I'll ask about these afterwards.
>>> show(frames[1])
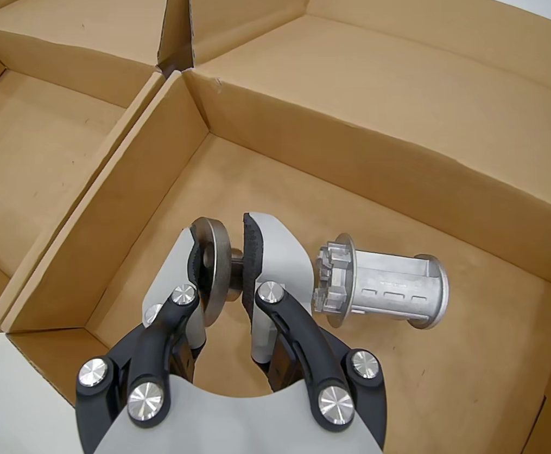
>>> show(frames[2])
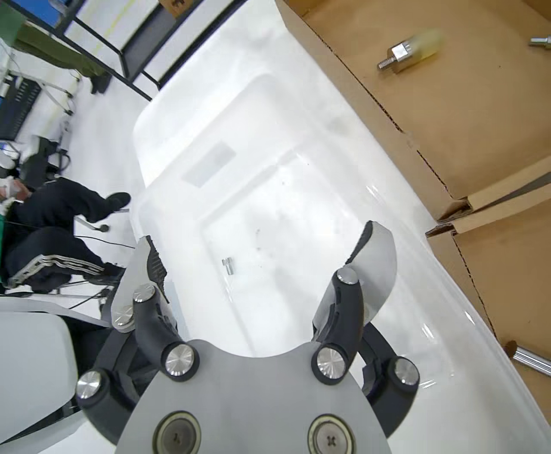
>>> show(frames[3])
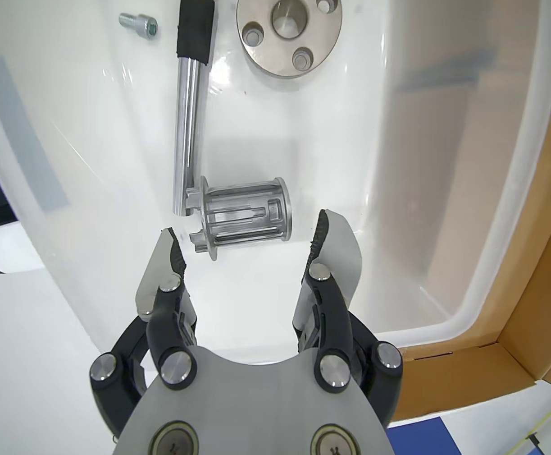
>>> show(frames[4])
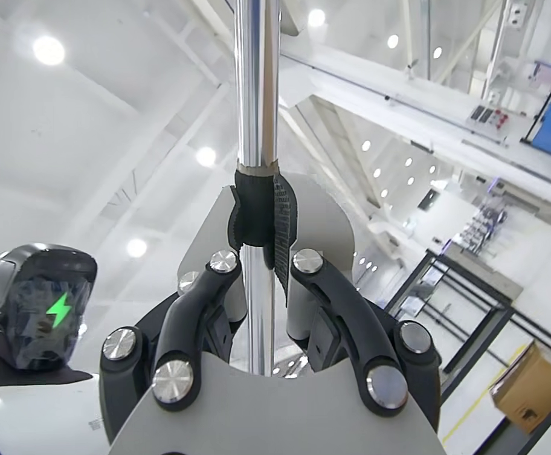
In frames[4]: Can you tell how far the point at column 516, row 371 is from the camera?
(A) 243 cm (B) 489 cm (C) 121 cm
(C)

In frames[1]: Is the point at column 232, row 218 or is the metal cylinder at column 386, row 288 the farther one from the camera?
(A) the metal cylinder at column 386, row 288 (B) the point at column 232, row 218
(B)

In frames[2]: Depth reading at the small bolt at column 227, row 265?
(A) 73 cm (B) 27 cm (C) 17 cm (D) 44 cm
(B)

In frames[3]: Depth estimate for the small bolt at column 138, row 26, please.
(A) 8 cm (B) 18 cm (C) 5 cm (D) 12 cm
(D)

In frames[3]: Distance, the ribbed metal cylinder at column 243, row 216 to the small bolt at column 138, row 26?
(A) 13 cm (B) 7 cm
(A)

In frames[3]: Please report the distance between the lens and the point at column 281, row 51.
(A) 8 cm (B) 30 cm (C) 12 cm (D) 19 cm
(C)

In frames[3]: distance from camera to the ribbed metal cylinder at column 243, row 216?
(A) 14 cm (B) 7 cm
(A)

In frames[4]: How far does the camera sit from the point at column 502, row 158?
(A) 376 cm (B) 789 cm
(A)

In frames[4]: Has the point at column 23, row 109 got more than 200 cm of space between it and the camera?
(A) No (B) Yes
(B)

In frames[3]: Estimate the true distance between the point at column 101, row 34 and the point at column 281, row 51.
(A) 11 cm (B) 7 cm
(A)

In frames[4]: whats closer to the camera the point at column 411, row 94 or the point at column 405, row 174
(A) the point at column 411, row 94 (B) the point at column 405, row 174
(A)

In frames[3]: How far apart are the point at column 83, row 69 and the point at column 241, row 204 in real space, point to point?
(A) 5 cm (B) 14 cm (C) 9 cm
(B)

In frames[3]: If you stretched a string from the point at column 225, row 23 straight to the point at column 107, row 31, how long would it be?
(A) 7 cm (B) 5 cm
(A)

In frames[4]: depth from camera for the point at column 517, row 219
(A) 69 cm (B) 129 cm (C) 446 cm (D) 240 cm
(C)

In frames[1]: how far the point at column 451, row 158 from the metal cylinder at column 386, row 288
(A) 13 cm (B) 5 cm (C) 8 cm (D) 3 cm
(C)

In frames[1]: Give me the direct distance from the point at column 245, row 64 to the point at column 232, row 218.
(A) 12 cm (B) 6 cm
(A)

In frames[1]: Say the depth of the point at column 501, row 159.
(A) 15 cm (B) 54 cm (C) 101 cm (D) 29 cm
(A)

